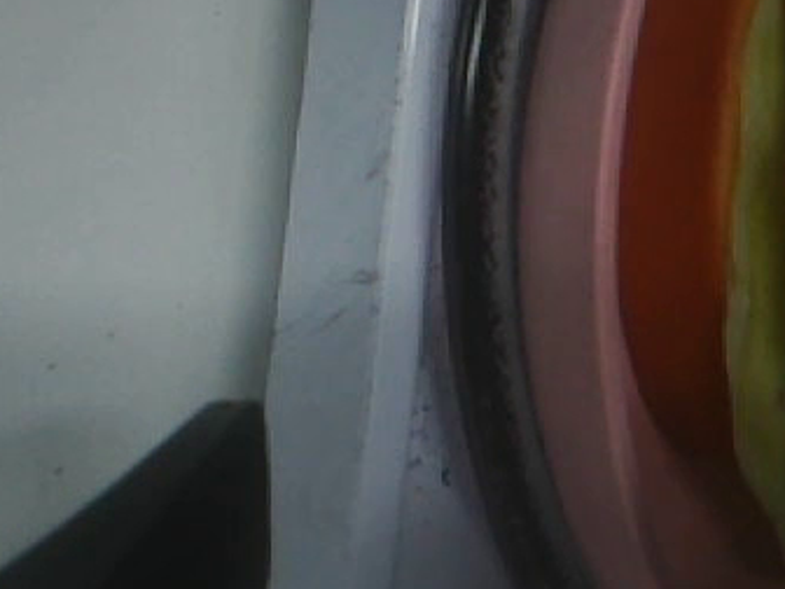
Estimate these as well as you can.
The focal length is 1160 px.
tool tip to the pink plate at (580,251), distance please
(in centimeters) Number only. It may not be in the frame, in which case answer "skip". 3.3
